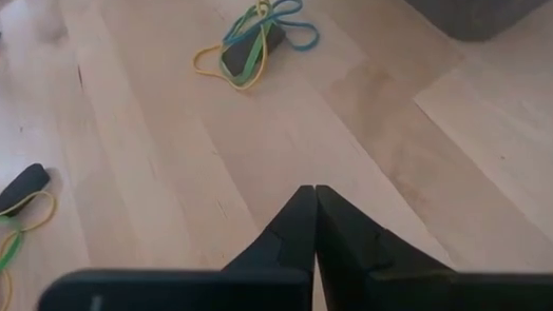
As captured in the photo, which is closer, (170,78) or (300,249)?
(300,249)

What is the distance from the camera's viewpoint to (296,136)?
0.857 ft

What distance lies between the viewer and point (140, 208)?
288 mm

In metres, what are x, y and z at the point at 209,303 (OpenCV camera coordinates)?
(-0.007, 0.015, 0.034)

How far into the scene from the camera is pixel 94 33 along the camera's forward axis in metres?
0.394

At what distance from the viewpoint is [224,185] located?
0.268 metres

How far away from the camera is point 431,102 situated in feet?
0.768

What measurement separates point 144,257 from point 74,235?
8.1 centimetres

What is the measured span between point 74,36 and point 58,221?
22.6cm

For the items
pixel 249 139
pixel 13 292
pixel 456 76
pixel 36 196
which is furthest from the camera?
pixel 36 196

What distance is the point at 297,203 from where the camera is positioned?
91mm

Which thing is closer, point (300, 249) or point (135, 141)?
point (300, 249)

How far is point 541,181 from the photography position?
7.74 inches

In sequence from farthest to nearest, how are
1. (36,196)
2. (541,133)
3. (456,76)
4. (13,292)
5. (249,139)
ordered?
1. (36,196)
2. (13,292)
3. (249,139)
4. (456,76)
5. (541,133)

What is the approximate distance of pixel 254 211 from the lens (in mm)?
252

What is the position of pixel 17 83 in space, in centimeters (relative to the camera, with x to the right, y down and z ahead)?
(-31.4, -8.7, 41.2)

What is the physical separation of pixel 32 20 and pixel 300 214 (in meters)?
0.531

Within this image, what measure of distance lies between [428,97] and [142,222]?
24.0 cm

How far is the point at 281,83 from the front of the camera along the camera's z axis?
0.926 ft

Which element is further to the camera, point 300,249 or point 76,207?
point 76,207

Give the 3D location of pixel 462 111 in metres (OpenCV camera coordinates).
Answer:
(0.123, -0.029, 0.225)

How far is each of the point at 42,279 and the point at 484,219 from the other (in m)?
0.348

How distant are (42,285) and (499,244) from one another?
1.148ft
